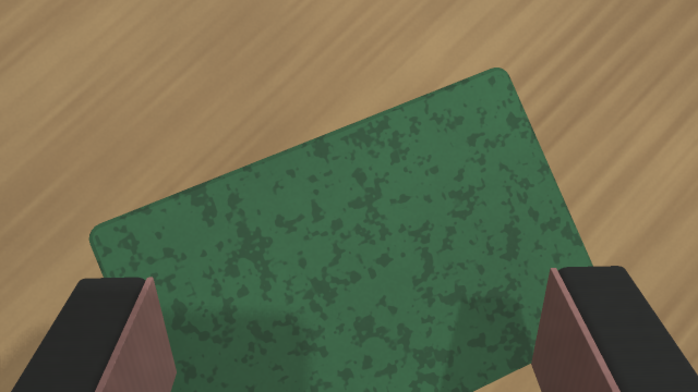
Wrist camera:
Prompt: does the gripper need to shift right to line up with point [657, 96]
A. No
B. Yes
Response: B

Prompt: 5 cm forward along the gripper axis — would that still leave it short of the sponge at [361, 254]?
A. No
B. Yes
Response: A

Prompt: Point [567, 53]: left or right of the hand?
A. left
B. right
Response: B

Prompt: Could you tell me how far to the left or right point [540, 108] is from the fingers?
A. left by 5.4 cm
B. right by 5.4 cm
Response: B

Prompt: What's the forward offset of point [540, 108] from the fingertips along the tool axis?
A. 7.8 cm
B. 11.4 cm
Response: A

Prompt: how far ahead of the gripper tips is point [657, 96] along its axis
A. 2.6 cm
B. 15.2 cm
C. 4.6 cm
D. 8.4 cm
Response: D

